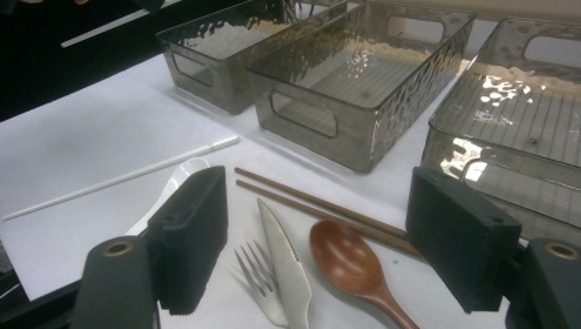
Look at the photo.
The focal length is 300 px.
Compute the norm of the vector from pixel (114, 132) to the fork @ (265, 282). approximately 298 mm
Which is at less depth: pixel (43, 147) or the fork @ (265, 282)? the fork @ (265, 282)
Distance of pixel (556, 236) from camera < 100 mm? no
